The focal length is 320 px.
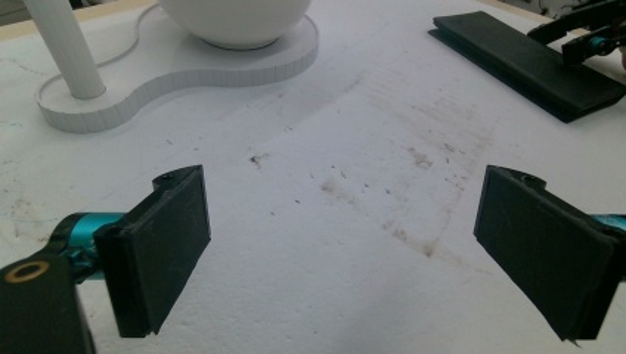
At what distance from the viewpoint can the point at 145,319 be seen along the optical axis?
0.069 meters

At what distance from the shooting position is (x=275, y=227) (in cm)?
17.6

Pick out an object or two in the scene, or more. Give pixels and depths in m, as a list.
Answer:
- case (524, 62): 0.324 m

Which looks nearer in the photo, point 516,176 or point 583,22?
point 516,176

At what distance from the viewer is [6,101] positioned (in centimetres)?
21.7

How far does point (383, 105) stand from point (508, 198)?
19.3 centimetres

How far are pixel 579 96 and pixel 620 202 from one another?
11.5cm

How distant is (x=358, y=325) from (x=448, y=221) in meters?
0.088

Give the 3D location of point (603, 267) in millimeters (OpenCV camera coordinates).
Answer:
(56, 18, 62)

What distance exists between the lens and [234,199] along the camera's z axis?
0.608 feet

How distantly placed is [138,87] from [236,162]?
3.68 inches

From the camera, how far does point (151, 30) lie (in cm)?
28.3

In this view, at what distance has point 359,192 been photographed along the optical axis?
0.202m

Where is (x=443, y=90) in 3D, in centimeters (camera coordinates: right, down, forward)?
(12.2, -8.1, 30.0)

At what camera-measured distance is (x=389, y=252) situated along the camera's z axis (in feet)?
0.574

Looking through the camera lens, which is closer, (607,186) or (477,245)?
(477,245)

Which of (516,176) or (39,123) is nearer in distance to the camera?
(516,176)

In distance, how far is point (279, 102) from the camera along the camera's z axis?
254 mm
